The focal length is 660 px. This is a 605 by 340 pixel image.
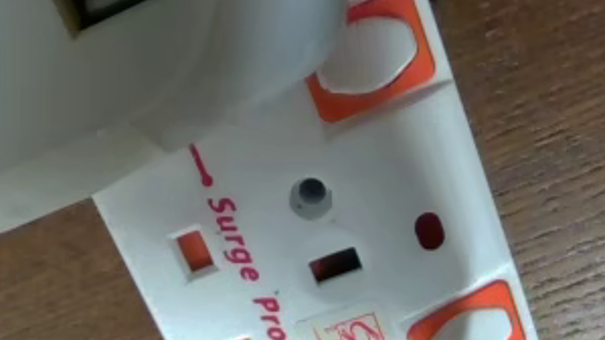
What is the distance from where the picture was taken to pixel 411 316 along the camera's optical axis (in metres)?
0.116

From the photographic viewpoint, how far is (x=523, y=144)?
13.5 cm

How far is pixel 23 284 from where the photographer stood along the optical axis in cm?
14.5

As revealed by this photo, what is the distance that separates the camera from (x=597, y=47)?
13.2 centimetres

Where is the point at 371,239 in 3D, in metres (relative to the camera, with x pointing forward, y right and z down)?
(0.113, 0.012, 0.012)

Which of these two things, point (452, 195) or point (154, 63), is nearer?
point (154, 63)

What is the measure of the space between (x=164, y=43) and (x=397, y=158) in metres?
0.050

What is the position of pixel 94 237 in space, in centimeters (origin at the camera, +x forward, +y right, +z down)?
(14.3, -4.6, 1.5)

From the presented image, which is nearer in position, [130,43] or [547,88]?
[130,43]

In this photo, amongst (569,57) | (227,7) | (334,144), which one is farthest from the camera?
(569,57)

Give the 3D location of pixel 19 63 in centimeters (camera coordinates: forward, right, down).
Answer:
(7.4, -3.2, -1.2)

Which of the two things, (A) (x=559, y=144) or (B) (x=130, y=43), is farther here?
(A) (x=559, y=144)

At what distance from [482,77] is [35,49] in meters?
0.088

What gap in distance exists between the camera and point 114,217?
0.114 meters

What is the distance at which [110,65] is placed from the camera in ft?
0.242

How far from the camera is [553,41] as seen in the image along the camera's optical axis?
0.131m

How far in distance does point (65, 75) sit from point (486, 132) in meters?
0.088

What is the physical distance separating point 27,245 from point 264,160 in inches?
2.63

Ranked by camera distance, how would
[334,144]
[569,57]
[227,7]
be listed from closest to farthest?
[227,7]
[334,144]
[569,57]

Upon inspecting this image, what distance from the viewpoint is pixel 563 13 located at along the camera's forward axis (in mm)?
130

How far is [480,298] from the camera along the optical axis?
0.386 feet
